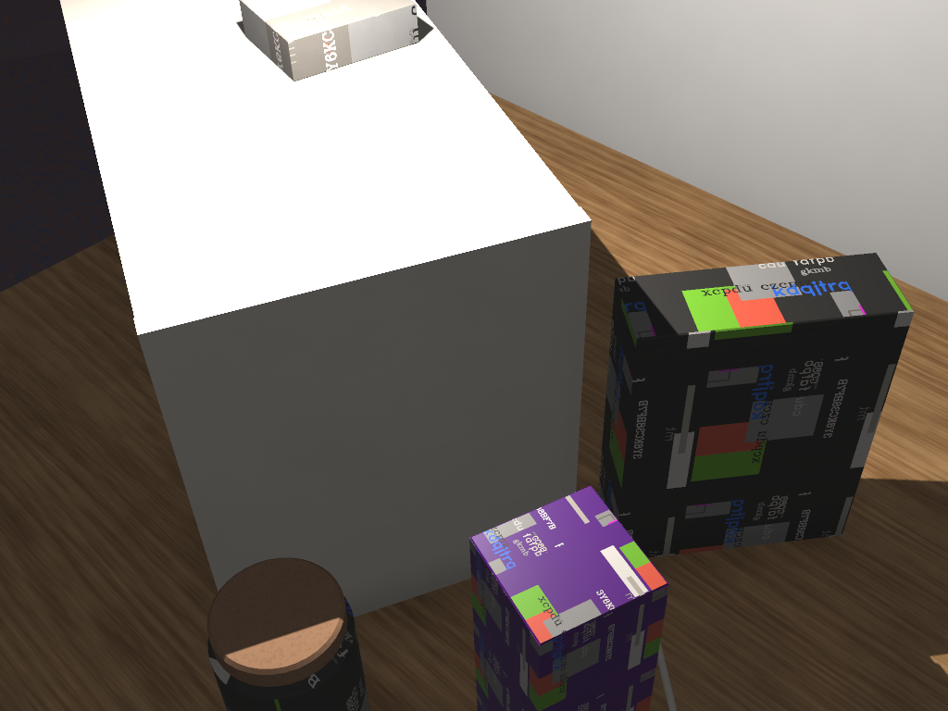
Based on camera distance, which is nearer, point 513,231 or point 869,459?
point 513,231

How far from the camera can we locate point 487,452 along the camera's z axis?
670 millimetres

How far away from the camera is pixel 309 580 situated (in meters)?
0.57

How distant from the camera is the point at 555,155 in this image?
1138 millimetres

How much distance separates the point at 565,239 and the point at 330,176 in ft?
0.46

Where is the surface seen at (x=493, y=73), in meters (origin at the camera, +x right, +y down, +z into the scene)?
(0.022, -0.313, 1.215)

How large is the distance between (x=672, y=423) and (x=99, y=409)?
18.61 inches

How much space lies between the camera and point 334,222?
58.5cm

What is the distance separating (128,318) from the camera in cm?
96.2

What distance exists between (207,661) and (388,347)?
0.878ft

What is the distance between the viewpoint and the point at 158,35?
2.468 feet

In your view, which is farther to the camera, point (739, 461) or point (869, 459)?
point (869, 459)

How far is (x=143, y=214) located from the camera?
0.59 meters

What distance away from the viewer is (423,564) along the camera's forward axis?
719 mm

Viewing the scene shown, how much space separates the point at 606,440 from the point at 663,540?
0.08 metres

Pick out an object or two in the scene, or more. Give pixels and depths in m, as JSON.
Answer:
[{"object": "box", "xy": [327, 31], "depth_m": 0.691}]

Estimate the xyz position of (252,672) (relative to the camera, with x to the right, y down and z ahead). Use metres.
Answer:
(-0.109, 0.156, 0.537)
